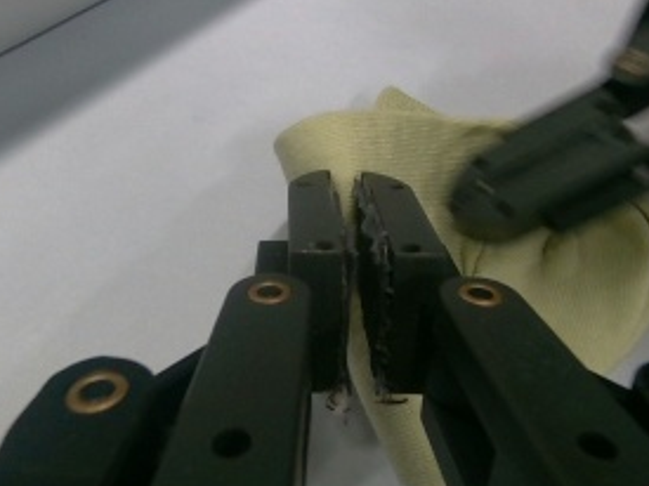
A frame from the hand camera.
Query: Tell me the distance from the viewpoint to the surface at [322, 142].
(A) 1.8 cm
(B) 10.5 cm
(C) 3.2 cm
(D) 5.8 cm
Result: (B) 10.5 cm
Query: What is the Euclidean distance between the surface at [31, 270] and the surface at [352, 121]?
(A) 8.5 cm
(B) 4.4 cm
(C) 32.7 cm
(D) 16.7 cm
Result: (A) 8.5 cm
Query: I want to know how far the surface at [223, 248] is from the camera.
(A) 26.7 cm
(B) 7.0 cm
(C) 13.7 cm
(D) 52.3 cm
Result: (C) 13.7 cm
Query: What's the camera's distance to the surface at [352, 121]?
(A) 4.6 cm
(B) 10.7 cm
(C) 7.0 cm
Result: (B) 10.7 cm
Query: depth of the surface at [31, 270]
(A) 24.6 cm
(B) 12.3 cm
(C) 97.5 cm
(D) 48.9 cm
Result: (B) 12.3 cm
